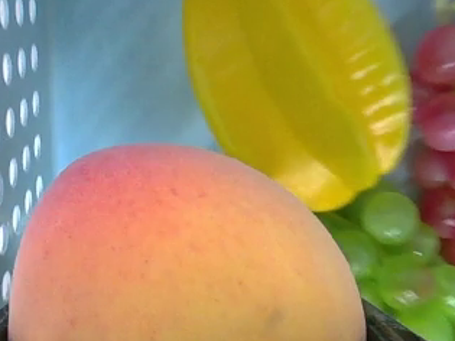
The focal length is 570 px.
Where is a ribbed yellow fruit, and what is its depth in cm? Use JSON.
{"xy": [295, 61], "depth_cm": 16.7}
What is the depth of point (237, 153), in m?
0.176
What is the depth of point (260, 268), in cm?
9.7
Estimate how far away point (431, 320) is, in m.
0.183
